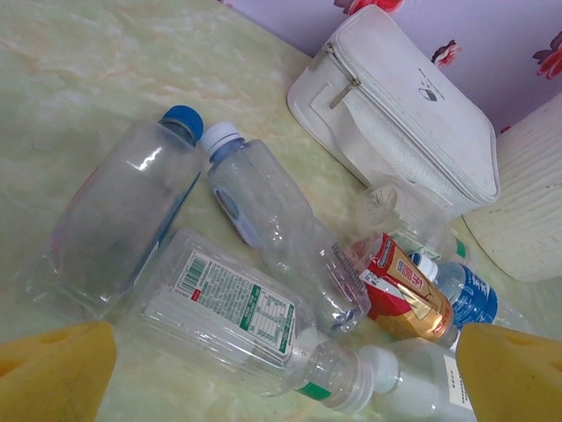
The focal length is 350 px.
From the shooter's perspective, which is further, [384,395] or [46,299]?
[384,395]

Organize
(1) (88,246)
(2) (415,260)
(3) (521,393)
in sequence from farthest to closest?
(2) (415,260) > (1) (88,246) > (3) (521,393)

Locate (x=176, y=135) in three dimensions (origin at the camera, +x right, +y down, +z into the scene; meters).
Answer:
(-0.067, -0.048, 0.223)

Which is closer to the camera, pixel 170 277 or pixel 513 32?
pixel 170 277

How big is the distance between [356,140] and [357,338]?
0.194 metres

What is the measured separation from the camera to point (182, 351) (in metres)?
0.175

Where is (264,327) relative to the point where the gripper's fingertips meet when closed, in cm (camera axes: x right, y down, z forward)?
(-1.0, 3.3, 9.0)

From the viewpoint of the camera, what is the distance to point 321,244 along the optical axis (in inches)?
9.85

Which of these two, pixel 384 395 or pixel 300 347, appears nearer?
pixel 300 347

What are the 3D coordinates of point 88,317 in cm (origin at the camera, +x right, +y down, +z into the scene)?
(-9.5, 5.3, 16.8)

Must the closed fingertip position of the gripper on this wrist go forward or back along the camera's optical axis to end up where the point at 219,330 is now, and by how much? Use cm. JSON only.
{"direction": "forward", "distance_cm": 7.7}

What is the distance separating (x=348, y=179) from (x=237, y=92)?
157 mm

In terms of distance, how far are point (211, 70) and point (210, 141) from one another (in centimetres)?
13.3

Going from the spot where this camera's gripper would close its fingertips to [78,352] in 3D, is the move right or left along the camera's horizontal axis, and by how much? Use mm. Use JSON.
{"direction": "left", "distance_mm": 48}

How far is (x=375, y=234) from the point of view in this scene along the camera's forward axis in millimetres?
295

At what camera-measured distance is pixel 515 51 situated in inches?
20.99

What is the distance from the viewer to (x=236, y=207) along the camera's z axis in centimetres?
25.5

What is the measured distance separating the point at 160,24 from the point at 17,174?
221mm

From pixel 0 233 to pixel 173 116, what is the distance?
0.418 ft

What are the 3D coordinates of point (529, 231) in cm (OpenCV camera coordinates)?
(32.4, 2.7, 44.7)

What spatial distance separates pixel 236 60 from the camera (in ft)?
1.286

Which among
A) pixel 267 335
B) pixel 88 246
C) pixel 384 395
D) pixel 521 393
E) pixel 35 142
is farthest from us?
pixel 384 395

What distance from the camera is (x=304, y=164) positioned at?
36.9 cm

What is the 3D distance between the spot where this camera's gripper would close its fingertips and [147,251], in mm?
112

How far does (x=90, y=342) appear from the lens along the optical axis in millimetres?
84

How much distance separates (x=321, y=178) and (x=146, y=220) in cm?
22.5

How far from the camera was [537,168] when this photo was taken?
430 mm
